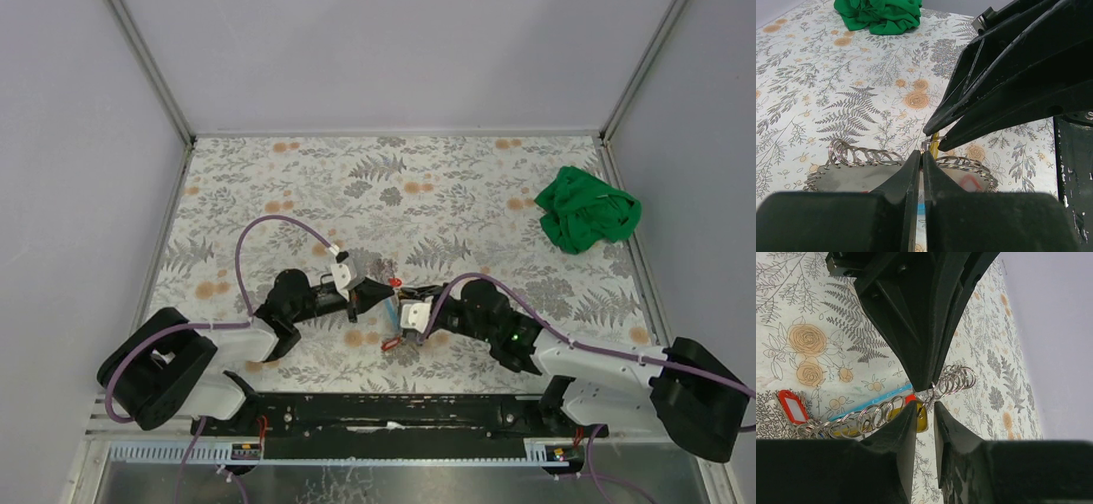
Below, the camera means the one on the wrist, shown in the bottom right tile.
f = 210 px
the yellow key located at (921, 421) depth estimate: 0.148 m.
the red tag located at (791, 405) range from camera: 0.200 m.
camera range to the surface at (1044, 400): 0.606 m.
